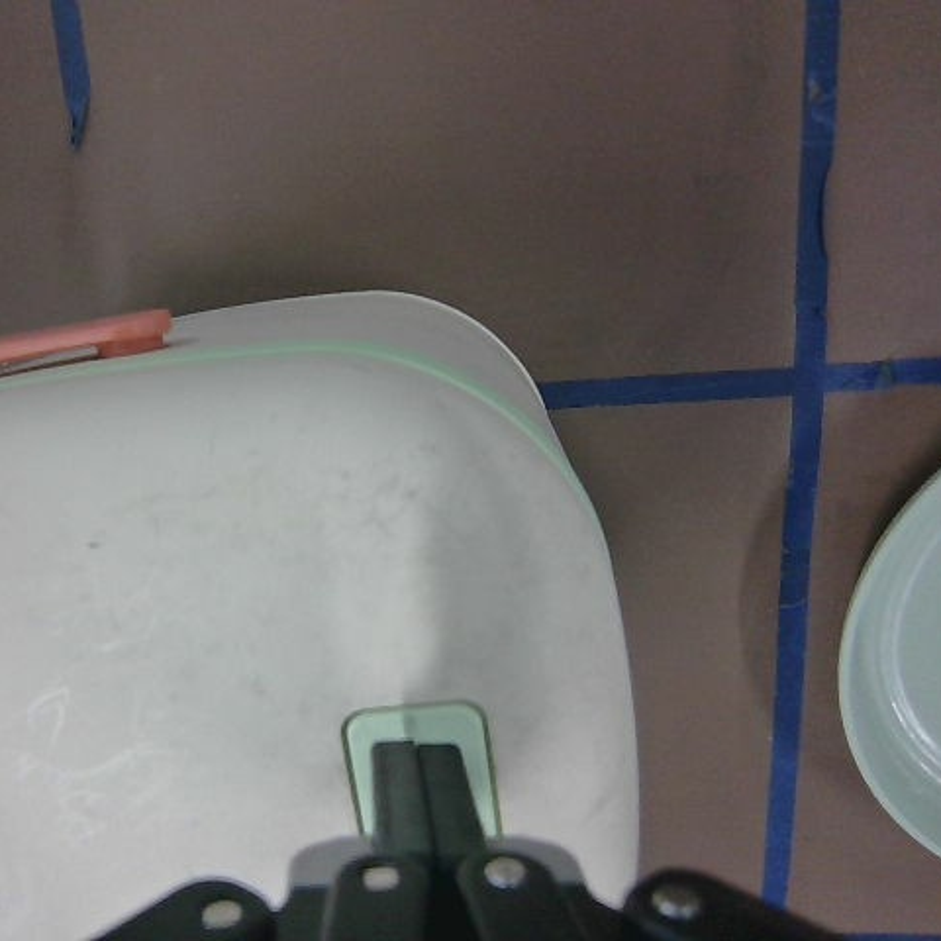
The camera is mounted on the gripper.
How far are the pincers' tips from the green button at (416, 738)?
1.2 centimeters
